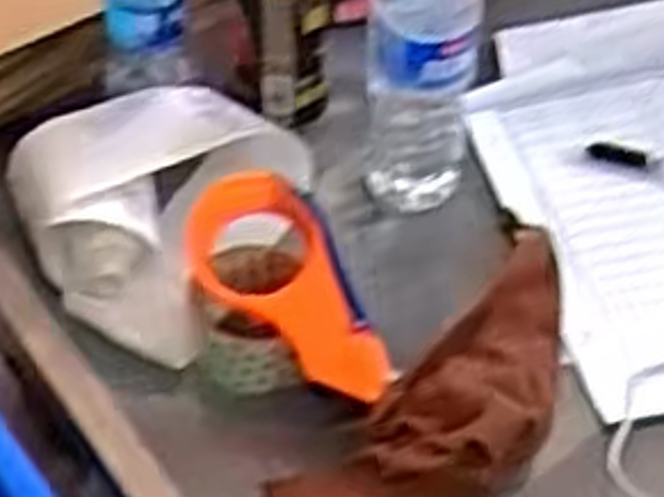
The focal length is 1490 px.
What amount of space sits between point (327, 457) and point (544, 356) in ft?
0.50

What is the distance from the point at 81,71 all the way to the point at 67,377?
224 millimetres

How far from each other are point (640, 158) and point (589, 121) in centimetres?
4.4

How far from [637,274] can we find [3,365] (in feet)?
2.08

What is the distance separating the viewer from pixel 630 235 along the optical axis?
1008 millimetres

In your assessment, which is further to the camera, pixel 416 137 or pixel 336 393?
pixel 416 137

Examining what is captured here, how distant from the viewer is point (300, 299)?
0.85 meters

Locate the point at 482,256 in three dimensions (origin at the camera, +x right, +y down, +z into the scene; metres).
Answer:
(0.102, 0.005, 1.023)

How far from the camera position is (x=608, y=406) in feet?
2.99

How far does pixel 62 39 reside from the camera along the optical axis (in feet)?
3.32

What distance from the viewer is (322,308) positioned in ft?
2.79

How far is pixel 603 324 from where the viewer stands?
0.95 m

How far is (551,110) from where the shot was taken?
106.3 centimetres

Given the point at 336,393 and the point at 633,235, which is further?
the point at 633,235

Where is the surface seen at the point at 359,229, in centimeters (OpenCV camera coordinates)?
(1.9, -1.3, 102.7)

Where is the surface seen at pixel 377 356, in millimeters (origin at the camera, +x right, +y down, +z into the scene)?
(26, 61, 854)

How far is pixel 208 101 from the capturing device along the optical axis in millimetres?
1025

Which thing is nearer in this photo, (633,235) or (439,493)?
(439,493)

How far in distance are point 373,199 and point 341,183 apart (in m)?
0.03

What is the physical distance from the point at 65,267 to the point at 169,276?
66 millimetres

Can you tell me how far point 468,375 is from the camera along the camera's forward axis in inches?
35.75
